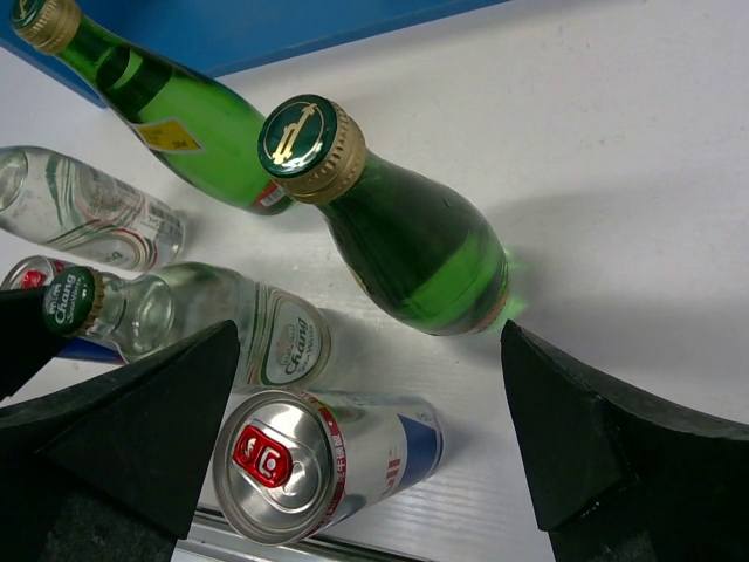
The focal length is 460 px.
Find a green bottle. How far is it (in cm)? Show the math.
Position in the image: (410, 234)
Opposite edges: (344, 259), (425, 178)
Span in pixels = sqrt((425 - 344)**2 + (259 - 178)**2) = 115 px
True span ~ 4.2 cm
Distance = focal length * true span / span in pixels = 460 * 4.2 / 115 = 16.8 cm
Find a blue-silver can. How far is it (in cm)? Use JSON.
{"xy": [323, 458], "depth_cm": 15.6}
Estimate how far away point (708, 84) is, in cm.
26.0
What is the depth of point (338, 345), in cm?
31.1
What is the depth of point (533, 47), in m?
0.309
